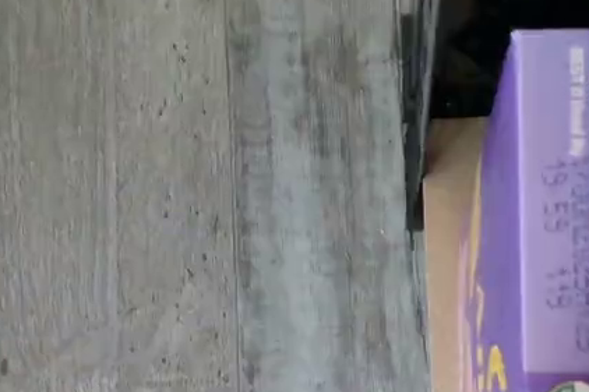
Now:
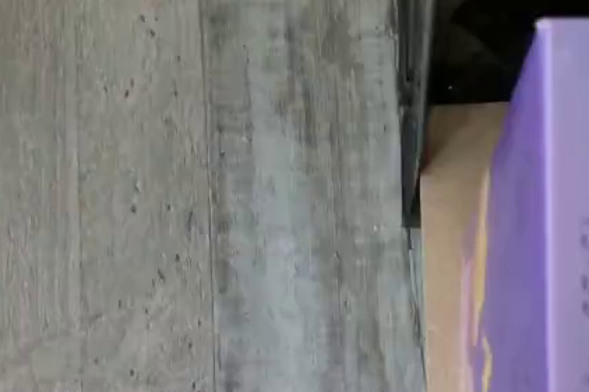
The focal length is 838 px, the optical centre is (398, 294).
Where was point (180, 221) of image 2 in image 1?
[207, 224]
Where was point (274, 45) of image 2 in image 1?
[291, 70]
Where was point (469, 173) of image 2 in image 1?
[464, 176]
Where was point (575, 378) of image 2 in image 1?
[539, 274]
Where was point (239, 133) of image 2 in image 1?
[260, 147]
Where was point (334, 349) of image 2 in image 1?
[345, 339]
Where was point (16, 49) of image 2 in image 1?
[61, 72]
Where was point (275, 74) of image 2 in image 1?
[292, 95]
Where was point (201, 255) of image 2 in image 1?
[226, 255]
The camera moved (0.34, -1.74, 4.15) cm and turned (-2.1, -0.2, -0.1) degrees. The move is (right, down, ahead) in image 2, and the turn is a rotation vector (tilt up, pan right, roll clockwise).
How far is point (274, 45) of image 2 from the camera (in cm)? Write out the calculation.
Same point in image 1: (291, 70)
Lens distortion: small
Corrected for the turn = (291, 70) rotated by (2.1, 0.2, 0.1) degrees = (293, 37)
Shift in x = 293 - 274 = 19 px
Pixels from centre = 293 - 398 = -105 px
Depth = (focal length * move right - pixels from centre * move ahead) / shift = (838 * 0.34 - (-105) * 4.15) / 19 = (284.92 - (-435.75)) / 19 = 720.67 / 19 = 37.9 cm
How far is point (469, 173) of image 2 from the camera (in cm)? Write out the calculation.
Same point in image 1: (464, 176)
Lens distortion: small
Corrected for the turn = (464, 176) rotated by (2.1, 0.2, 0.1) degrees = (468, 145)
Shift in y = 145 - 173 = -28 px
Pixels from centre = 145 - 294 = -149 px
Depth = (focal length * move down - pixels from centre * move ahead) / shift = (838 * (-1.74) - (-149) * 4.15) / (-28) = (-1458.12 - (-618.35)) / (-28) = -839.77 / (-28) = 30.0 cm
